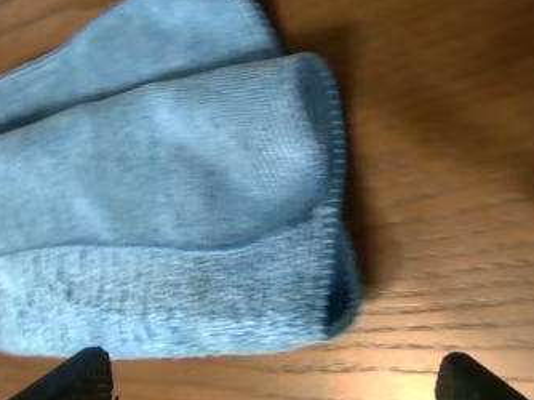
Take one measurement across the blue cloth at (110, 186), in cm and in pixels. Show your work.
Real size: about 13.1 cm
Edge pixels: (95, 19), (127, 357)
Apparent size = sqrt((127 - 95)^2 + (357 - 19)^2) = 340 px
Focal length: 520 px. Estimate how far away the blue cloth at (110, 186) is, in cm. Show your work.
Depth = focal length * real size / apparent size = 520 * 13.1 / 340 = 20.0 cm
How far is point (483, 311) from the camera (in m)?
0.136
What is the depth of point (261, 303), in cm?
14.9
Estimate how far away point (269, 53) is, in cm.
16.0
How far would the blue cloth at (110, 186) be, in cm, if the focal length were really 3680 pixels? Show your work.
Depth = focal length * real size / apparent size = 3680 * 13.1 / 340 = 141.8 cm
